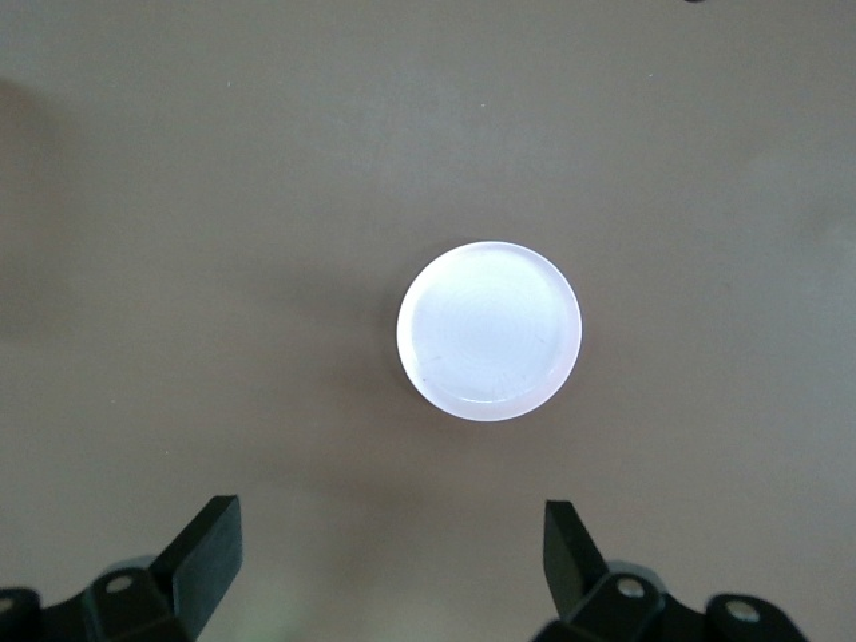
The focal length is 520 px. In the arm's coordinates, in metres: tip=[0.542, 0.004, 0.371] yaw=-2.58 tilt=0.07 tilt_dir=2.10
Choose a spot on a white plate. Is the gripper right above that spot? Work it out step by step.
White plate: at (488, 337)
Spot straight below the gripper: (417, 314)
Error right in the picture ~ 0.073 m
Error up in the picture ~ -0.026 m
Picture right, in the arm's axes = (cos(yaw), sin(yaw)) = (cos(-2.58), sin(-2.58)) = (-0.846, -0.533)
Picture up, in the arm's axes = (-sin(yaw), cos(yaw)) = (0.533, -0.846)
Move = error right * picture right + error up * picture up = 0.073 * (-0.846, -0.533) + (-0.026) * (0.533, -0.846) = (-0.076, -0.017) m
New position = tip + move = (0.542, 0.004) + (-0.076, -0.017) = (0.466, -0.013) m
Distance to move = sqrt((-0.076)**2 + (-0.017)**2) = 0.078 m
Lined up (within 0.02 m)? 0.078 >= 0.02, so no
